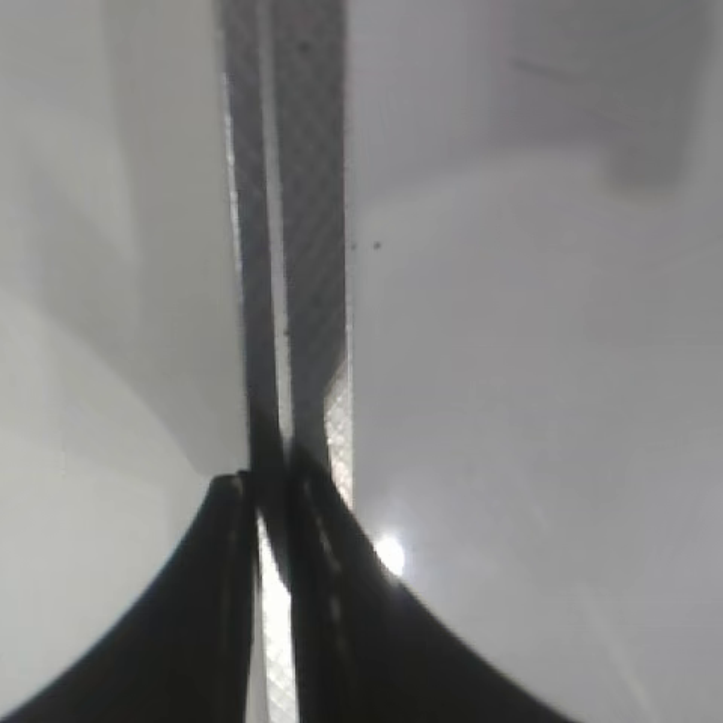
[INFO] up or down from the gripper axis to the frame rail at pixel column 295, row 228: up
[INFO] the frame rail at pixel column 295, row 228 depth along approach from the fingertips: 1cm
